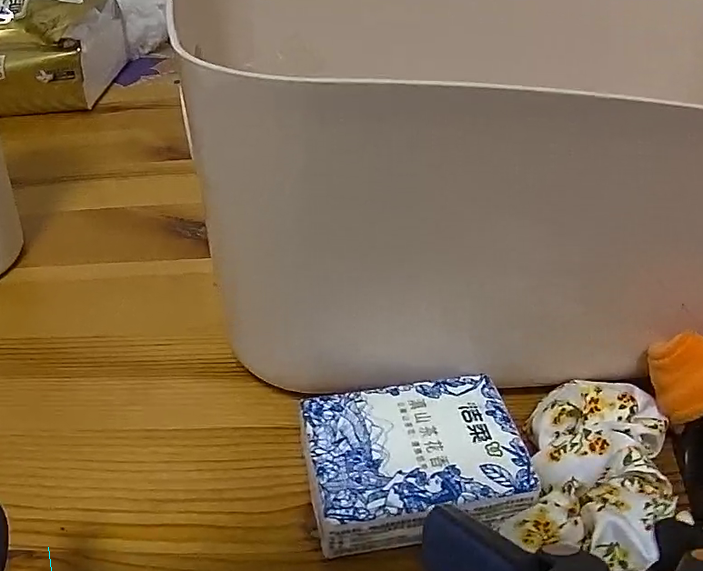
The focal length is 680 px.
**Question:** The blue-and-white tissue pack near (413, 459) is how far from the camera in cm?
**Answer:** 17.8

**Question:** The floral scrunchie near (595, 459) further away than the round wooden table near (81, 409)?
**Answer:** No

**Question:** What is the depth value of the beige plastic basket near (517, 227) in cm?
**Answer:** 17.2

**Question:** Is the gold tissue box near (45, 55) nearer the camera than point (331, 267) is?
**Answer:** No

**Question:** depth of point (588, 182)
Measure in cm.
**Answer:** 16.3

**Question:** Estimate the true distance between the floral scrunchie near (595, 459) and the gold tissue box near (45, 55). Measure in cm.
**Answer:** 37.7

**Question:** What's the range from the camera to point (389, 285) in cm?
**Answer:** 18.2

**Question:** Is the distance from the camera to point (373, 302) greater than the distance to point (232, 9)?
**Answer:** No

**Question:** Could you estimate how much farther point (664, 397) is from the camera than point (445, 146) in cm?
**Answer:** 4.8

